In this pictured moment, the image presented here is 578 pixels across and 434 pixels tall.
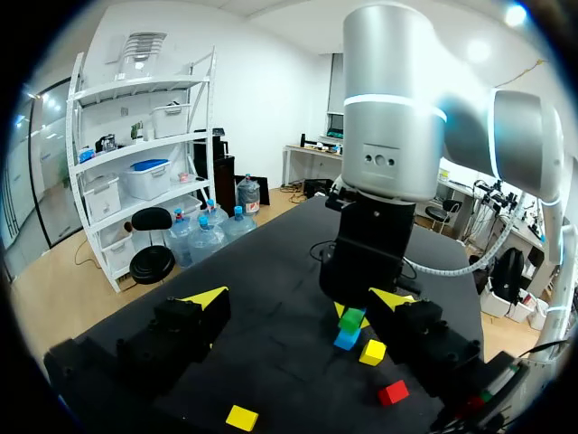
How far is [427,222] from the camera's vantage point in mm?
2330

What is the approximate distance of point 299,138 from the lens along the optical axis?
2.804 metres

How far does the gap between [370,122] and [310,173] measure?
3.343 metres

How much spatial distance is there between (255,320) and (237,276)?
118 mm

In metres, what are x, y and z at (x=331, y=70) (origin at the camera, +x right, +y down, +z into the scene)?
(0.594, -2.596, 2.504)

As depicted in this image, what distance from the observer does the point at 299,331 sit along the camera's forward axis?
0.911 ft

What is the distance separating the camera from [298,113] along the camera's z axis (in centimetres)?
255.1

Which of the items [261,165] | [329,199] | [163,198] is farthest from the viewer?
[261,165]

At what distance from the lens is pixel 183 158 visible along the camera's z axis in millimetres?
1550

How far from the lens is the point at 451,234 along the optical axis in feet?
6.930

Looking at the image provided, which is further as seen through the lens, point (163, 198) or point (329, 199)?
point (163, 198)

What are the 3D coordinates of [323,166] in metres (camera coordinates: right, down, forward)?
(0.458, -0.946, 3.217)

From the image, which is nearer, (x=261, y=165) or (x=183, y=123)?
(x=183, y=123)

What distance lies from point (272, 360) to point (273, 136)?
8.472ft

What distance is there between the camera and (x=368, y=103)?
116mm

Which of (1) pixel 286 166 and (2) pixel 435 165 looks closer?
(2) pixel 435 165

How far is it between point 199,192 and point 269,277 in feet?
5.251

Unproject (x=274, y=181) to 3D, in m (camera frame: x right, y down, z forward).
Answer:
(-0.351, -0.593, 2.793)

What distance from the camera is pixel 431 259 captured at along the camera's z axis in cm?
47.0

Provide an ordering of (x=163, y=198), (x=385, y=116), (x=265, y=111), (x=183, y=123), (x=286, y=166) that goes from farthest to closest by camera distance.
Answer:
1. (x=286, y=166)
2. (x=265, y=111)
3. (x=163, y=198)
4. (x=183, y=123)
5. (x=385, y=116)

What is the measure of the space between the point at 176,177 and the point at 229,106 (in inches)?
38.79

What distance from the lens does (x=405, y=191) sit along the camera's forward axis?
0.124m

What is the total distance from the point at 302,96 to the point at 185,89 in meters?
1.791
